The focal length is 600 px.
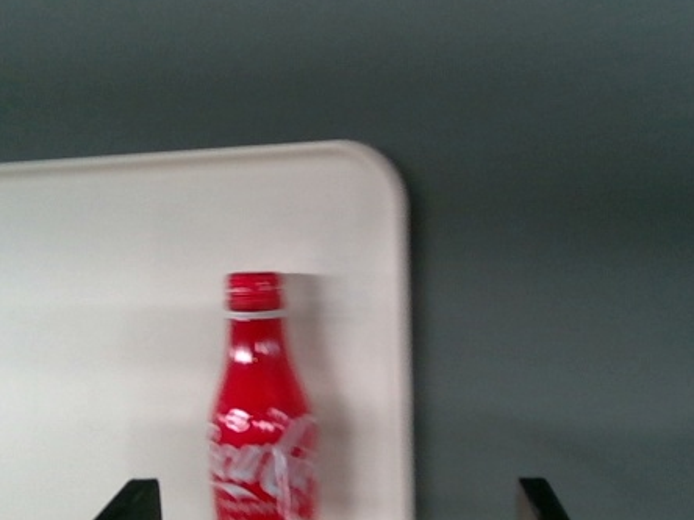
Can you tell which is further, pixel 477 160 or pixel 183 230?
pixel 183 230

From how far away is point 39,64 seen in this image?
0.371 meters

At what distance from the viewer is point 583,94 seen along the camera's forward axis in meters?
0.297

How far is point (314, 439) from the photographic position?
30.7 cm

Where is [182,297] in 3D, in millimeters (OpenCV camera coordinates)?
(-94, 22, 348)

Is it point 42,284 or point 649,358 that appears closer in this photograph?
point 649,358

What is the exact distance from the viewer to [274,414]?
11.16 inches

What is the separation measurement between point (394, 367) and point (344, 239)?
73 millimetres

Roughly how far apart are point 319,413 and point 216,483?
6.5cm

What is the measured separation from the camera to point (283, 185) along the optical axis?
33.3 cm

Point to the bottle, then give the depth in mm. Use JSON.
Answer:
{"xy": [264, 455], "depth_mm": 281}

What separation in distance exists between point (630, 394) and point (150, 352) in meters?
0.263

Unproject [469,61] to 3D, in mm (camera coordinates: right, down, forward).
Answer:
(63, -102, 311)

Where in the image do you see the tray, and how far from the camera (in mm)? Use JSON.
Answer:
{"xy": [35, 377], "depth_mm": 371}

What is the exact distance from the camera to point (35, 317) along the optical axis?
1.219 ft

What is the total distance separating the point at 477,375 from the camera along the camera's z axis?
12.21 inches

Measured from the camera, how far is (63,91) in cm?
36.7

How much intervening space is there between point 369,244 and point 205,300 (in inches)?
3.93

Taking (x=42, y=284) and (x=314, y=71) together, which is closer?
(x=314, y=71)
